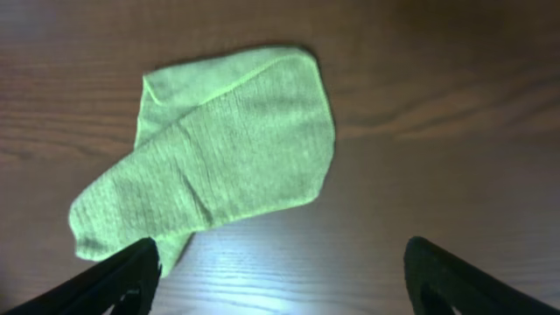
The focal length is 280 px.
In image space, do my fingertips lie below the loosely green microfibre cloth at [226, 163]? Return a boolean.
True
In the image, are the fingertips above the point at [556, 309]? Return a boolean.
True
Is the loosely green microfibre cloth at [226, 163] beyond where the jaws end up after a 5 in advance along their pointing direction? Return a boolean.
True
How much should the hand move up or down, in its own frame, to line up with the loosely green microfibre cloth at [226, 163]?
Down by 2.1 in
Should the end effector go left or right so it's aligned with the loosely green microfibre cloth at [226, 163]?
Left!
